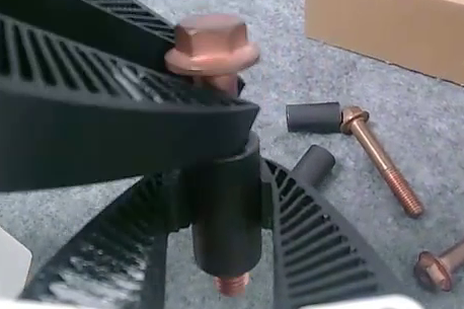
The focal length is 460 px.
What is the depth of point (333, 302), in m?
0.078
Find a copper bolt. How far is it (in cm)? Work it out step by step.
Pixel: (354, 118)
Opposite edges: (343, 108), (423, 208)
Span in the image = sqrt((423 - 343)^2 + (208 - 108)^2) = 128 px
Real span ≈ 7.4 cm
Depth = focal length * real span / span in the image = 460 * 7.4 / 128 = 26.6 cm
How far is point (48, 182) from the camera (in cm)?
7.2
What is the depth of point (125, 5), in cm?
11.6
